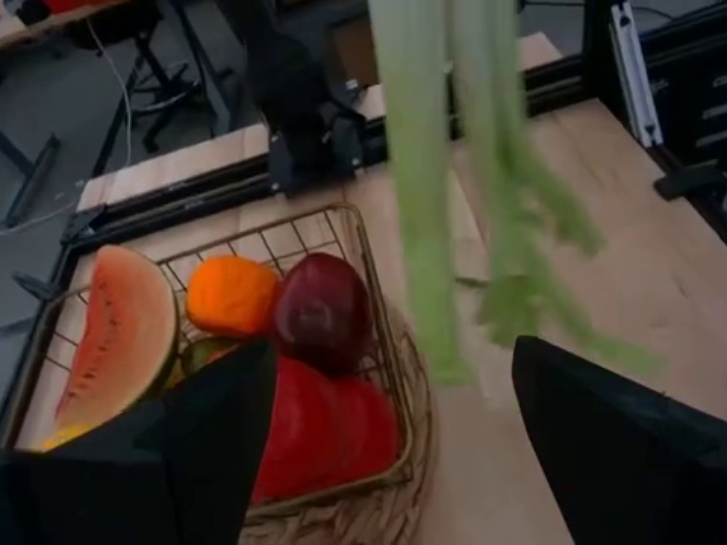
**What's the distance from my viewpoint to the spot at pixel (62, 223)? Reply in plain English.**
From the viewpoint of this photo, the spot at pixel (62, 223) is 2.373 m away.

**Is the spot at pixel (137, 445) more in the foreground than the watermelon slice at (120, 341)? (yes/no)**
Yes.

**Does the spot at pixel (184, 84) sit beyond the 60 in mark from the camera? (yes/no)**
Yes.

